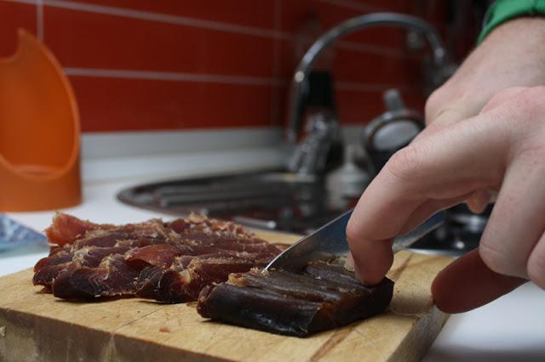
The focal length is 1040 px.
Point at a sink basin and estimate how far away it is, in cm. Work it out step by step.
Position in the image: (283, 206)
Endpoints: (123, 190), (480, 231)
Size in pixels = sqrt((480 - 123)^2 + (231 - 190)^2) = 359 px
True size: about 39.5 cm
Distance from the camera = focal length * true size / size in pixels = 1040 * 39.5 / 359 = 114.4 cm
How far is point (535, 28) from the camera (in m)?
0.818
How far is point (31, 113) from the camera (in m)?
1.091
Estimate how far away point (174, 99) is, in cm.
138.9
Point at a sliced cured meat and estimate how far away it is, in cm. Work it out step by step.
Position in the image: (146, 257)
Endpoints: (36, 264), (279, 251)
Size in pixels = sqrt((279 - 36)^2 + (264 - 251)^2) = 243 px
True size: about 16.6 cm
Distance from the camera = focal length * true size / size in pixels = 1040 * 16.6 / 243 = 71.0 cm
